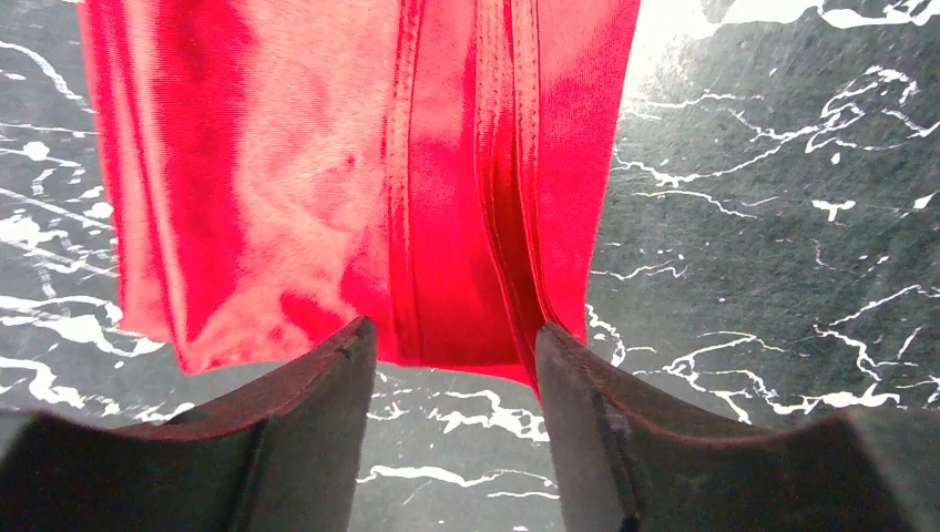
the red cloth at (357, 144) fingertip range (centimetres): 8.1
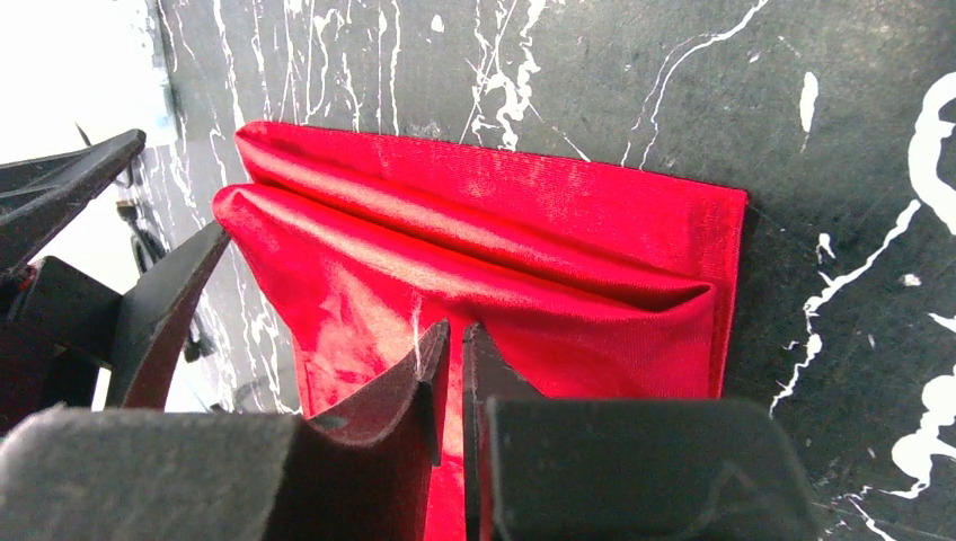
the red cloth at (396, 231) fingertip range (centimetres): 5.3
